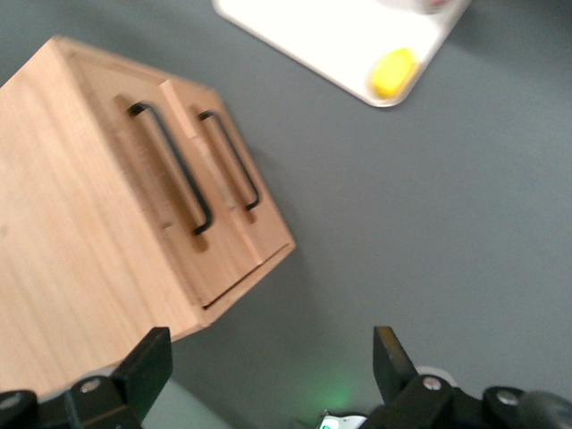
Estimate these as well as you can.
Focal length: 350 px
the spot at pixel (270, 361) depth estimate - 73.6 centimetres.
Distance (the spot at pixel (68, 296), the spot at pixel (514, 345)) - 68.4 centimetres.
the spot at pixel (438, 358) ↔ the spot at pixel (520, 97) distance - 46.2 centimetres.
the spot at pixel (112, 392) depth - 9.8 centimetres.
the spot at pixel (520, 97) depth from viewpoint - 51.3 centimetres.
